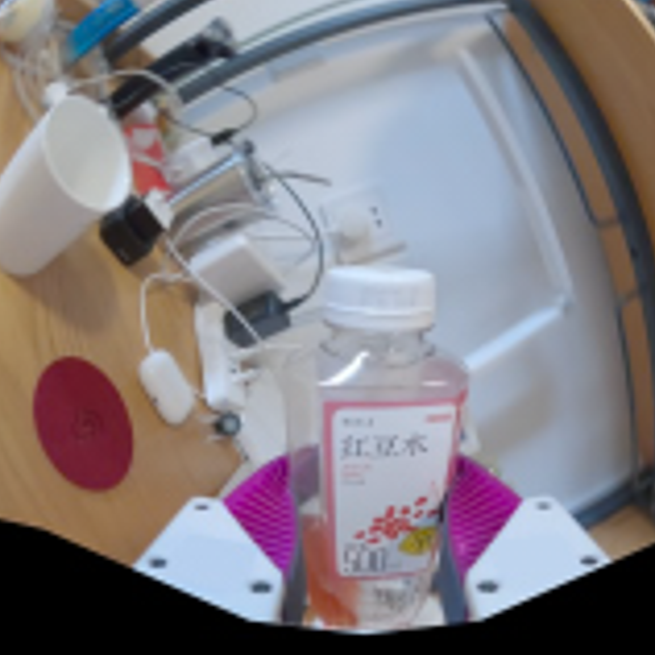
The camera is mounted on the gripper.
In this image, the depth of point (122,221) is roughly 25.0 centimetres.
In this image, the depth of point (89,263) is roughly 23.5 centimetres.
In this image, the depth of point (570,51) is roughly 24.3 centimetres.
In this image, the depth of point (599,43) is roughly 19.0 centimetres.
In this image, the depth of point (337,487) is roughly 10.4 centimetres.
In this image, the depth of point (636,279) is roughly 28.8 centimetres.
